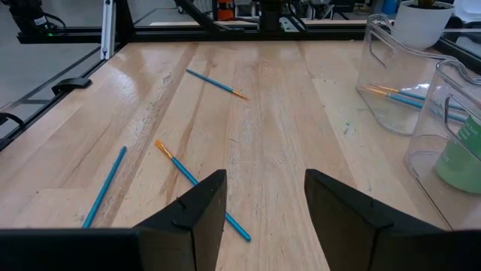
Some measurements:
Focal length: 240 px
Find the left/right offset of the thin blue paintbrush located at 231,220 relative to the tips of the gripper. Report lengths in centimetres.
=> left: 2.1
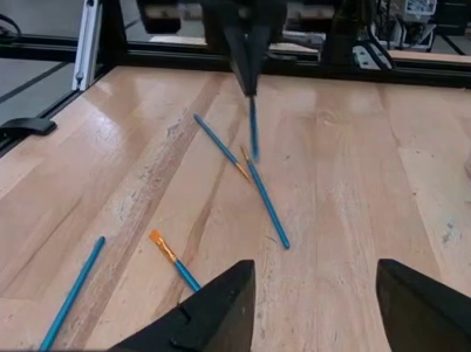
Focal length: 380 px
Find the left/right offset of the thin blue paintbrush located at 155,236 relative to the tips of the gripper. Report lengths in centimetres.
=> left: 11.1
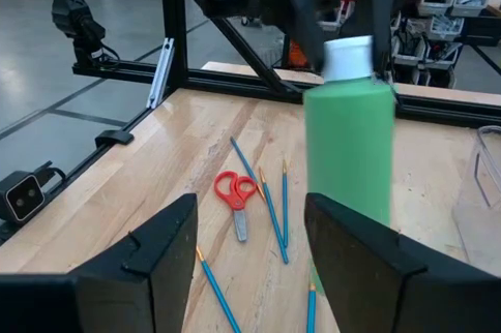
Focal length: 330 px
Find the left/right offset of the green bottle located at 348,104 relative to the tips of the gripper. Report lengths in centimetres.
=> right: 5.9
